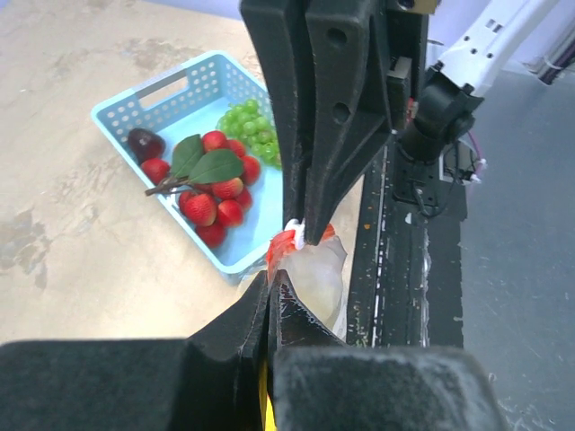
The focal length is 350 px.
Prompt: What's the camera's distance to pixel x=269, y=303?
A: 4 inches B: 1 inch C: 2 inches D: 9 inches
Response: A

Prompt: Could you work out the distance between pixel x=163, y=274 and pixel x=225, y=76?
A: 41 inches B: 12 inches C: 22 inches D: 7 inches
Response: B

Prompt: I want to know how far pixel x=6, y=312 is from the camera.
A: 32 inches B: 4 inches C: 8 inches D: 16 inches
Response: D

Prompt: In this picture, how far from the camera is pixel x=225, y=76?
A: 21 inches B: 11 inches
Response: A

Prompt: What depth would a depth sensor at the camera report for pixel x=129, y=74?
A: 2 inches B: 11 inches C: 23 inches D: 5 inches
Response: C

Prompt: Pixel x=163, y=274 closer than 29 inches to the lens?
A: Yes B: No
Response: A

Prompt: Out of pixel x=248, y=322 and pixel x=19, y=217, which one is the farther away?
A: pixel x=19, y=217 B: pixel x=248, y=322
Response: A

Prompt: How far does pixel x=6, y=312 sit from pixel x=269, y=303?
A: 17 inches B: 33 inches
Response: A

